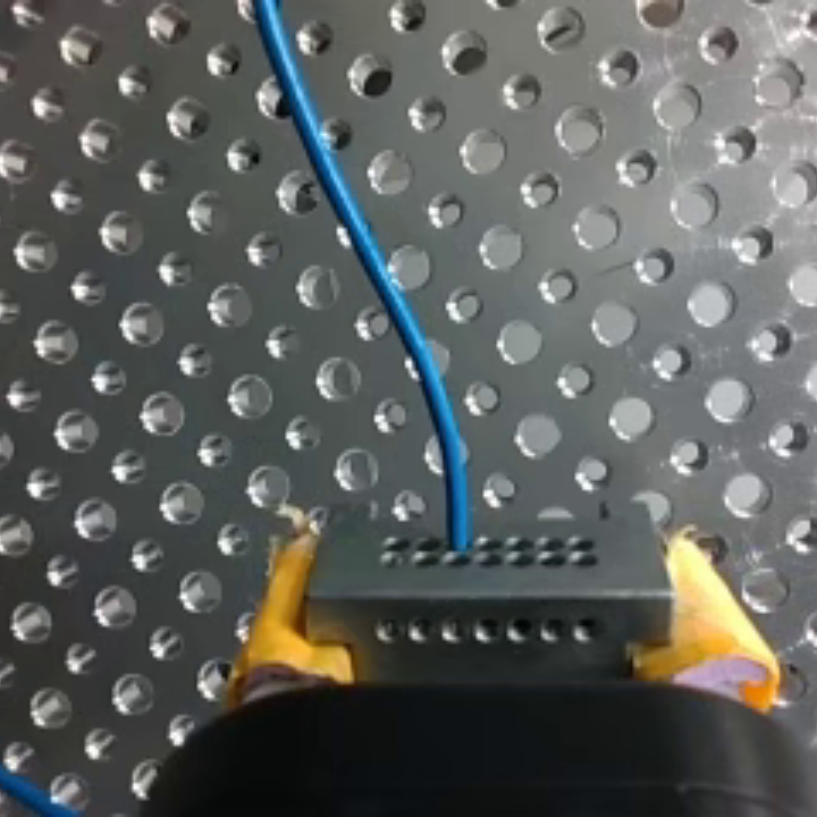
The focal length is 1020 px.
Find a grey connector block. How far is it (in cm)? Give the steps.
Pixel: (522, 611)
Edge pixels: (307, 594), (672, 599)
Size in pixels = √((672 - 307)² + (599 - 594)²) = 365 px
Physical size ≈ 4.0 cm
Depth = focal length × physical size / size in pixels = 1020 × 4.0 / 365 = 11.2 cm
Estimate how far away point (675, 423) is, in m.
0.213
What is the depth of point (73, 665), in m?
0.233
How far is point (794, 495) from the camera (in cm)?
21.2
